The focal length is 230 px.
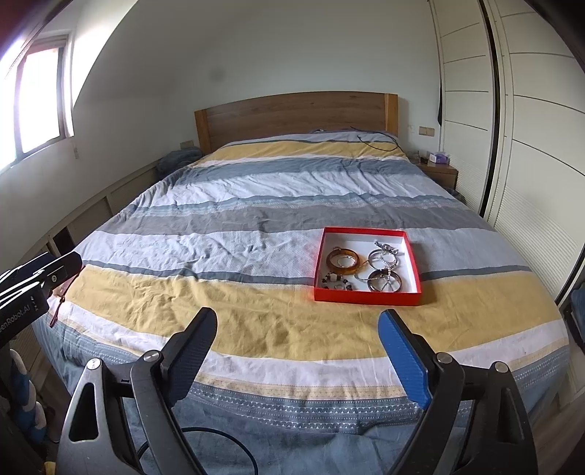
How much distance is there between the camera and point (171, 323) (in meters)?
0.37

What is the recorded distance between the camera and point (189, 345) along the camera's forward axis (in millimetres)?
78

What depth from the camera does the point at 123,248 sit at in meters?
0.61

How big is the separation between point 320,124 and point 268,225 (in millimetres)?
1491

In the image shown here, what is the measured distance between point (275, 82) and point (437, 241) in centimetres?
186.6

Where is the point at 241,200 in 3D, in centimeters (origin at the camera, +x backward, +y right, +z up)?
(-83.8, -21.9, 19.0)

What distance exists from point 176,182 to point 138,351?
1230 mm

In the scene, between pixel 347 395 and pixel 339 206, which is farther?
pixel 339 206

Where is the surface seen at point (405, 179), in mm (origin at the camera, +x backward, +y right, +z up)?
(-962, 519, 335)

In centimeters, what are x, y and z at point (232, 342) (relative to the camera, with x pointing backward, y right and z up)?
(-34.3, -10.9, -15.5)

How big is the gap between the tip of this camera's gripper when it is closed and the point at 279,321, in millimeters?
265

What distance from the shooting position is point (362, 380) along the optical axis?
26.7cm

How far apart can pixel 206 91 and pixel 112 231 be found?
1662mm

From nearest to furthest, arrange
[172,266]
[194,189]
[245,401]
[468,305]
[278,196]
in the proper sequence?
1. [245,401]
2. [468,305]
3. [172,266]
4. [278,196]
5. [194,189]

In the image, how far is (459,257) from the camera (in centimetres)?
45.2

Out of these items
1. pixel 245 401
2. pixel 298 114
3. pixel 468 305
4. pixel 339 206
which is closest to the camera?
pixel 245 401

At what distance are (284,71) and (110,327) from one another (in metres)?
2.09

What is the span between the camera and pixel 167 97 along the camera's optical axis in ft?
5.29

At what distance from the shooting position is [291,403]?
252 mm

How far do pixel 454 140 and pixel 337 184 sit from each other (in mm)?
1494

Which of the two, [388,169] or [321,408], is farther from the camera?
[388,169]

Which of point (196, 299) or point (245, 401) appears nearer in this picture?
point (245, 401)

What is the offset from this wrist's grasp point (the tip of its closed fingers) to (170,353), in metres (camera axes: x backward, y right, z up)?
(0.060, -0.050, -0.004)

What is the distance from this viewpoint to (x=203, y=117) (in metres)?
1.73

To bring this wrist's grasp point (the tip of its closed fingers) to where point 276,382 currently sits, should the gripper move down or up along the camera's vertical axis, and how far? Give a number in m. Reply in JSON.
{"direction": "down", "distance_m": 0.152}

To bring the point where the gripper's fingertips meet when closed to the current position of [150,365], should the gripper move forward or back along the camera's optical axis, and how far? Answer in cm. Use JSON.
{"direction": "back", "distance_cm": 6.9}

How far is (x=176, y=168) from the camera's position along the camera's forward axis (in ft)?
5.83
